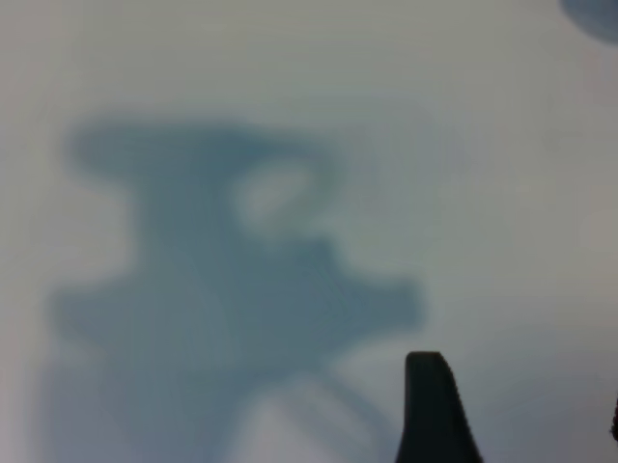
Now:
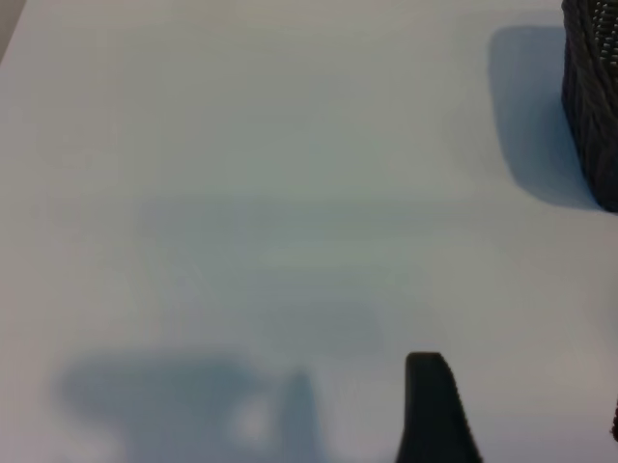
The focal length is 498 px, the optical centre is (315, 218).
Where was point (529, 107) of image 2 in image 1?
out of view
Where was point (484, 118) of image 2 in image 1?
out of view
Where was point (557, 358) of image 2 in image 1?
[593, 282]
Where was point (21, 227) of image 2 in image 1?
out of view
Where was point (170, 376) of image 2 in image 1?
[155, 301]
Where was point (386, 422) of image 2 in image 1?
[395, 352]
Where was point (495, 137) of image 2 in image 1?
out of view
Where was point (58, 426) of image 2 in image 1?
[38, 355]
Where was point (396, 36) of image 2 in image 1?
out of view
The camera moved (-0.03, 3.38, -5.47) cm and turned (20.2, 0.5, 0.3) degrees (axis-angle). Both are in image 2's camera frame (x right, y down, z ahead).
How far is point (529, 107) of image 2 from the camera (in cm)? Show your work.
In image 1: out of view, so can't triangulate
Depth: about 36.0 cm
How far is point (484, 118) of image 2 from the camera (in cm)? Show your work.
In image 1: out of view, so can't triangulate
Depth: about 35.3 cm
